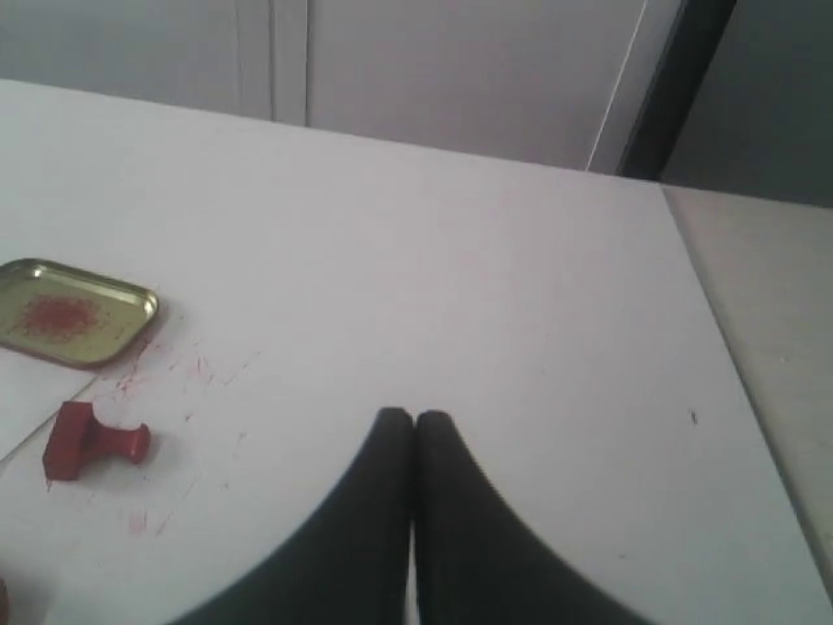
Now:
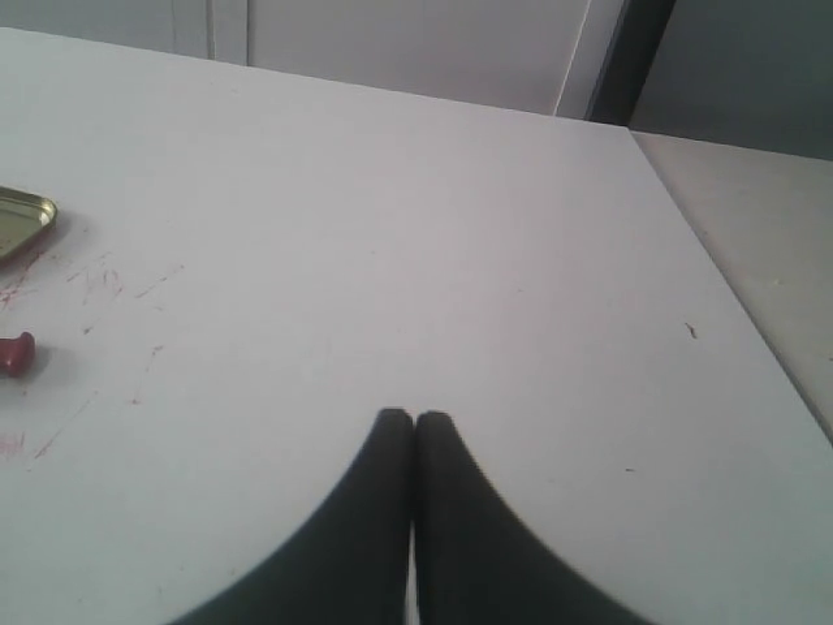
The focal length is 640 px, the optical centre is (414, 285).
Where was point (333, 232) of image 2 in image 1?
[383, 314]
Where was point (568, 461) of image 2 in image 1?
[572, 546]
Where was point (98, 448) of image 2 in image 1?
[202, 527]
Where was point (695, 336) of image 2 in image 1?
[696, 422]
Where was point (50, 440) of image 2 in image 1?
[166, 519]
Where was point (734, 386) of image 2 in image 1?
[726, 473]
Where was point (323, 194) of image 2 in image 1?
[375, 273]
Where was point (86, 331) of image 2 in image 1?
[187, 418]
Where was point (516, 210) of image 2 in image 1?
[545, 285]
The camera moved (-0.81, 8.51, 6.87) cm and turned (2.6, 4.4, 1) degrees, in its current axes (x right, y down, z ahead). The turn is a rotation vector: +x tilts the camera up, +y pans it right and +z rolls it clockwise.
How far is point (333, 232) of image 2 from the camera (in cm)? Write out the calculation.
Match in image 1: (383, 314)
Lens distortion: small
Without the rotation = (383, 314) rotated by (-2.6, -4.4, -1) degrees = (334, 344)
Disparity in y = 344 − 232 = 112 px
Pixels from centre = 344 − 285 = 59 px
Depth = (focal length × move down − pixels from centre × move ahead) / disparity = (640 × 8.51 − 59 × 6.87) / 112 = (5446.4 − 405.33) / 112 = 5041.07 / 112 = 45.0 cm
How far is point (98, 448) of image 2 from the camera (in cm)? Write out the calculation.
Match in image 1: (202, 527)
Lens distortion: small
Without the rotation = (202, 527) rotated by (-2.6, -4.4, -1) degrees = (146, 573)
Disparity in y = 573 − 448 = 125 px
Pixels from centre = 573 − 285 = 288 px
Depth = (focal length × move down − pixels from centre × move ahead) / disparity = (640 × 8.51 − 288 × 6.87) / 125 = (5446.4 − 1978.56) / 125 = 3467.84 / 125 = 27.7 cm
